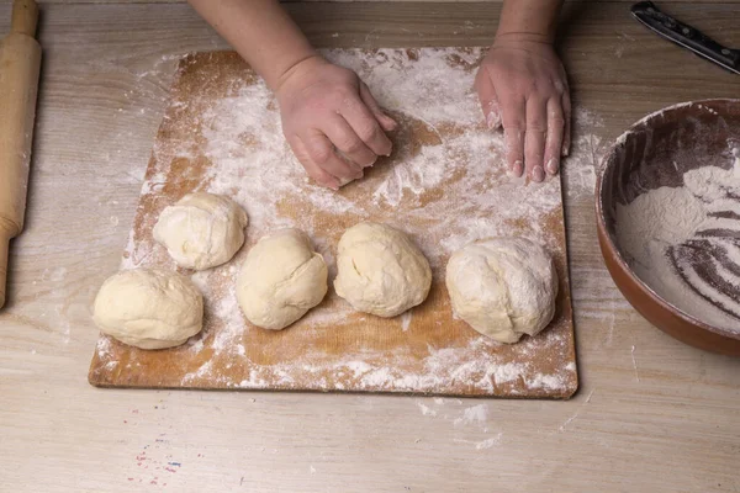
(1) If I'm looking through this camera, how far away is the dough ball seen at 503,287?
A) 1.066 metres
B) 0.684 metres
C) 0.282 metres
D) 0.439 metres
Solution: A)
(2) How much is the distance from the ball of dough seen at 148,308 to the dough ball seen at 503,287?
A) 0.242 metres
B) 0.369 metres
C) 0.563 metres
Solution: B)
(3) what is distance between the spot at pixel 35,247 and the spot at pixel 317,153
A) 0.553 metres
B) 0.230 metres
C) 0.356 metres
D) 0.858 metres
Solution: C)
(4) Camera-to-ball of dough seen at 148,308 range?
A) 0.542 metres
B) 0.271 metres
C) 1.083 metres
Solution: C)
